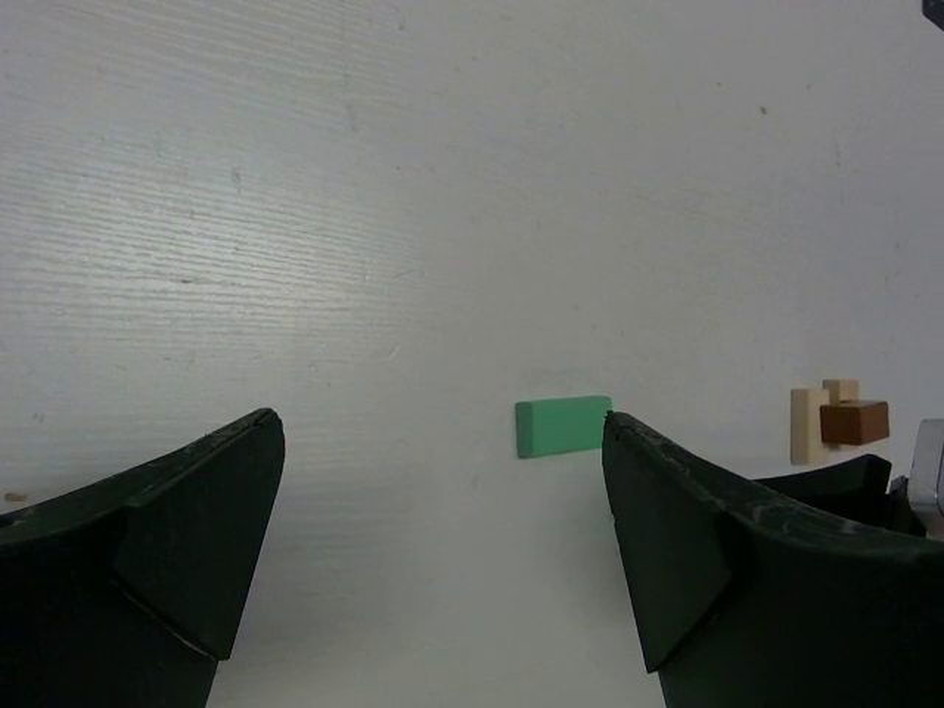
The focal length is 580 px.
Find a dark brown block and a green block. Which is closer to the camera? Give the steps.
Dark brown block: pixel (853, 421), depth ≈ 43.7 cm
Green block: pixel (555, 427), depth ≈ 32.4 cm
Compare the depths: 32.4 < 43.7
Closer: green block
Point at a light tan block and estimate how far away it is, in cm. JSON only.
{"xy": [807, 450], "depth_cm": 45.2}
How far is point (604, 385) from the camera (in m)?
0.362
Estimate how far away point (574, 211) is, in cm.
35.1
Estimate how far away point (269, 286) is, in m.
0.260
